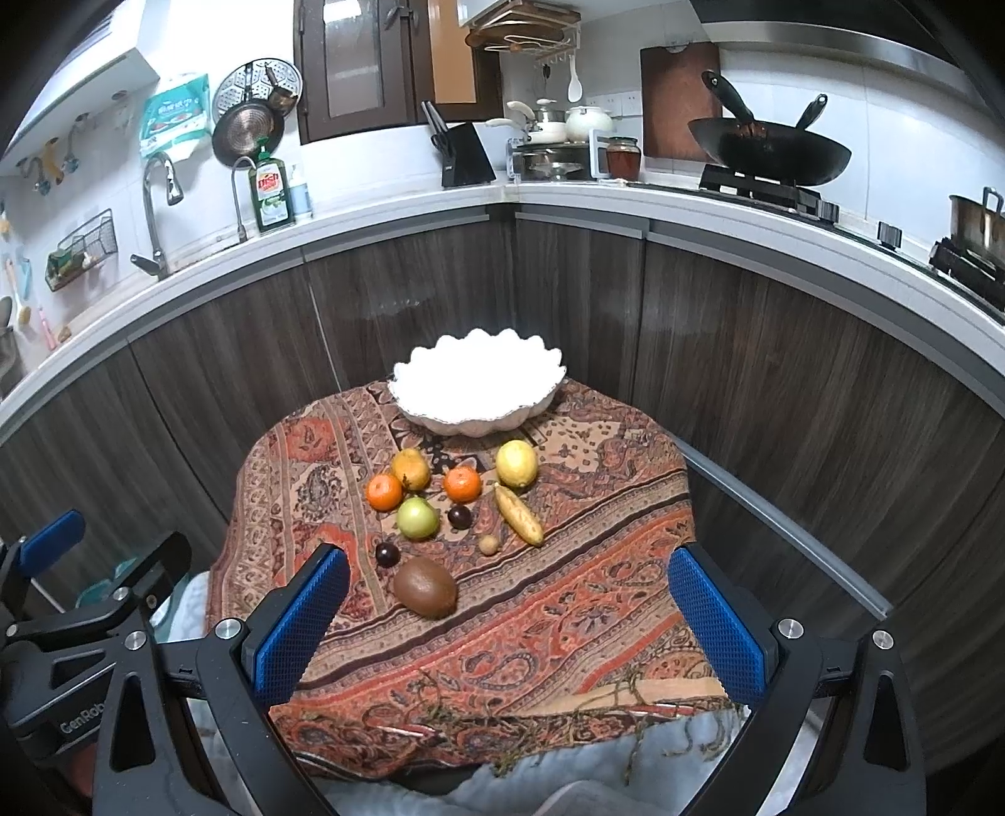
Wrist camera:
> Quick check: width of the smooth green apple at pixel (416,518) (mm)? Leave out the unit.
49
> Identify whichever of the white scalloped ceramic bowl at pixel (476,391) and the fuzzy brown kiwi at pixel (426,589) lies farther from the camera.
white scalloped ceramic bowl
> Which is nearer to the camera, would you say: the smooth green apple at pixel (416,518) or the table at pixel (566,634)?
table
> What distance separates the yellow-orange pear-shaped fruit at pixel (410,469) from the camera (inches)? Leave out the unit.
19.3
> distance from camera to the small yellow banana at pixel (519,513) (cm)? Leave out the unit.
43.0
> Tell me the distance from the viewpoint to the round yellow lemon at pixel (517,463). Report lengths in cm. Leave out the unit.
47.3
